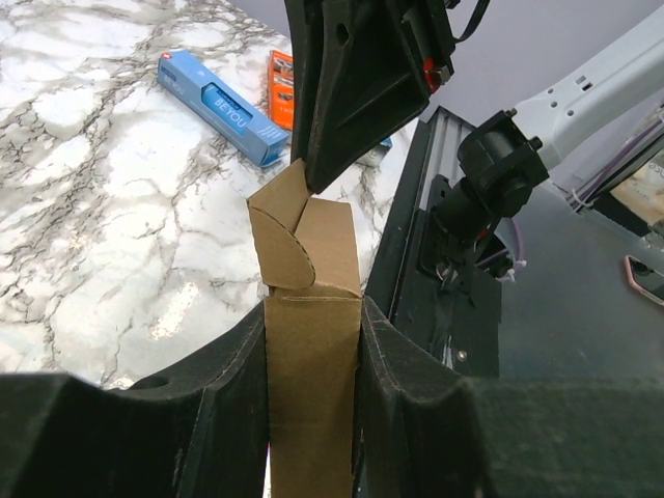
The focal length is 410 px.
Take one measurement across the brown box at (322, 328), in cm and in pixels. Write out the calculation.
True span ≈ 2.5 cm
Endpoints: (267, 333), (359, 326)
Apparent span = √((359 - 267)² + (333 - 326)²) = 92 px
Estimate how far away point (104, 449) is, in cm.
4.0
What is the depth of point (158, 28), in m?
0.52
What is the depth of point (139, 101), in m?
0.42
